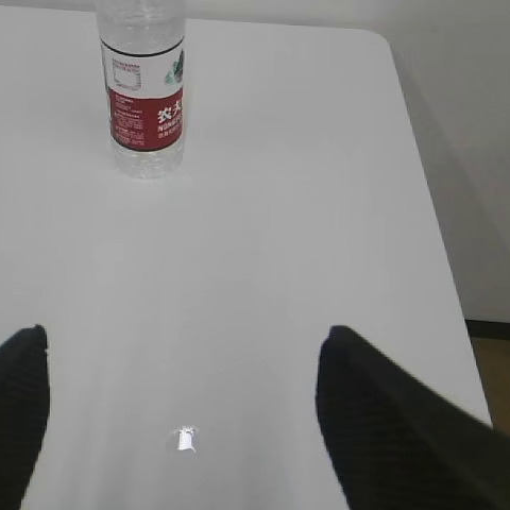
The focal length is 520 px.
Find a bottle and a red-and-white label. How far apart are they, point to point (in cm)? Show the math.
Bottle: at (141, 31), depth ≈ 35.2 cm
Red-and-white label: at (143, 84), depth ≈ 37.9 cm
Gap across the image ≈ 2.8 cm
Depth gap = 37.9 − 35.2 = 2.7 cm
Total distance = √(gap across the image² + depth gap²) = √(2.8² + 2.7²) = 3.9 cm
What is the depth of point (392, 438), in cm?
8.3
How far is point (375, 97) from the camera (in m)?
0.54
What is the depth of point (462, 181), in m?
0.78
